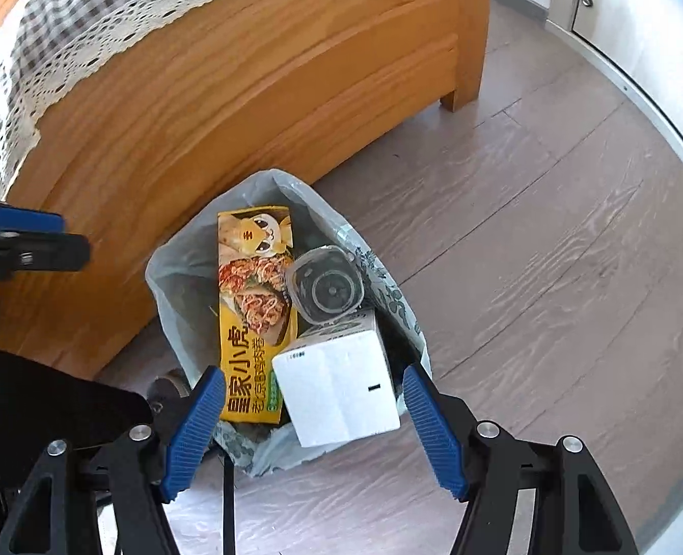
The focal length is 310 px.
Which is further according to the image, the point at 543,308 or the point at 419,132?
the point at 419,132

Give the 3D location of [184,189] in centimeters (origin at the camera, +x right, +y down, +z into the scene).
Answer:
(-16.5, -9.5, 29.4)

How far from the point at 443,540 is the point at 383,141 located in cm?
65.5

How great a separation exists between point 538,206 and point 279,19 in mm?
437

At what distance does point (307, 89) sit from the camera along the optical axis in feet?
0.932

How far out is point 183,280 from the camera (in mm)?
323

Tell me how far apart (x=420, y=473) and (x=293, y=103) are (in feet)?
1.608

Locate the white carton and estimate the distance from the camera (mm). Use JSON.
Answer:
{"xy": [338, 388], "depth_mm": 191}

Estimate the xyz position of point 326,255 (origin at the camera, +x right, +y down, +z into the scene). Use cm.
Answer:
(-1.3, -2.0, 27.9)

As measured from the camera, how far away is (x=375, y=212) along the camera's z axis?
1.559ft

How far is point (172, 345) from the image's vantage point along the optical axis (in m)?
0.267

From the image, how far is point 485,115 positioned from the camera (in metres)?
0.474

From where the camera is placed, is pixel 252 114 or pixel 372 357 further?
pixel 252 114

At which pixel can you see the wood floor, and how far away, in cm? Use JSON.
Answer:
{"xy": [547, 266], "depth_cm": 39.7}

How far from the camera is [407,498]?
36.2cm

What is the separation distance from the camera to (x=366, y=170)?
495 mm

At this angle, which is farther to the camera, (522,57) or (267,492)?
(522,57)

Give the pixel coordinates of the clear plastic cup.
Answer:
[326,291]

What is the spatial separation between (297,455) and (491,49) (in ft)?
2.662

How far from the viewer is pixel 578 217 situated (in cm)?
39.9
